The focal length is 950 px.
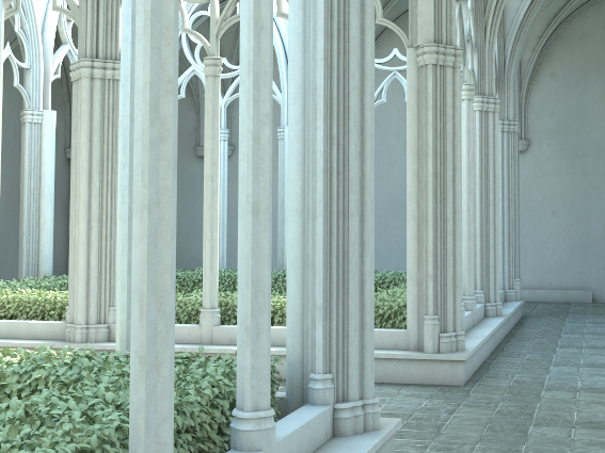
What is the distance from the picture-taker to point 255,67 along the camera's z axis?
5.49m

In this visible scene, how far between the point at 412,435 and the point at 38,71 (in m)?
12.4

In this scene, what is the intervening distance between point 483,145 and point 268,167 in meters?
10.7

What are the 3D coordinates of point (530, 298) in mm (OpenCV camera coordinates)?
(5690, 1818, 23325)

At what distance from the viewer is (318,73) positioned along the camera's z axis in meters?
6.84

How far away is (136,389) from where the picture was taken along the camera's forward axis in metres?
4.33

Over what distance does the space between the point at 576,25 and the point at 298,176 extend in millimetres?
18080

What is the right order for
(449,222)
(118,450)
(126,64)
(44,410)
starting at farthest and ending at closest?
1. (449,222)
2. (126,64)
3. (44,410)
4. (118,450)

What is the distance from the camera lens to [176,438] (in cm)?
538

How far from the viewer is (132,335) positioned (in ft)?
14.3

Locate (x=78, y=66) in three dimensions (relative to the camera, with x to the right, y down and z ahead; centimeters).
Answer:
(-295, -213, 1276)

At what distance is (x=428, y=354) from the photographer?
1115cm

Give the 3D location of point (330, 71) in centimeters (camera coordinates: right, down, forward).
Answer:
(20, -113, 688)

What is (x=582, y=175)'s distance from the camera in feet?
75.8

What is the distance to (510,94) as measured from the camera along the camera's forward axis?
19043 mm

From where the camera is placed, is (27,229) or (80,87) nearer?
(80,87)

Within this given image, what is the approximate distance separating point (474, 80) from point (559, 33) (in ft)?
29.2

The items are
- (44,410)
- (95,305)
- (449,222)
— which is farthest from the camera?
(95,305)

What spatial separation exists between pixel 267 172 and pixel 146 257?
143 cm

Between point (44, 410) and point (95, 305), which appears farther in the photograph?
point (95, 305)

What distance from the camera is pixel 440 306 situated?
1129 cm

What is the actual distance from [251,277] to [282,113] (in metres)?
15.8

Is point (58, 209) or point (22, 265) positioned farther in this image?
point (58, 209)
